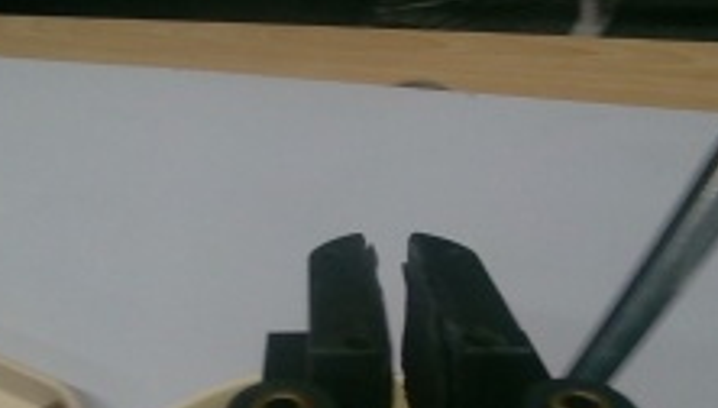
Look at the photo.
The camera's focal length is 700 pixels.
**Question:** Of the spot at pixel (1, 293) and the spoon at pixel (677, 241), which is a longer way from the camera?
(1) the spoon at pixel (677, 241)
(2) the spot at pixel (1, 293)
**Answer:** (2) the spot at pixel (1, 293)

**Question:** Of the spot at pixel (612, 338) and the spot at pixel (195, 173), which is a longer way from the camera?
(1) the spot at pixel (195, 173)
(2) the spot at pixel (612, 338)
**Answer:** (1) the spot at pixel (195, 173)

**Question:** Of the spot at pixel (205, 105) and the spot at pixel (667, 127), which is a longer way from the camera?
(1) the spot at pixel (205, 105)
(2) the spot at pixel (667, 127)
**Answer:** (1) the spot at pixel (205, 105)

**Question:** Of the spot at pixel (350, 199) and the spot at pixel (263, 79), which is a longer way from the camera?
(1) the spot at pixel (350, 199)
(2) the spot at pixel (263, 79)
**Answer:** (2) the spot at pixel (263, 79)

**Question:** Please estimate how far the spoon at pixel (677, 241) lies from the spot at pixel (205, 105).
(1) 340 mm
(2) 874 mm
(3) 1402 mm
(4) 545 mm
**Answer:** (1) 340 mm

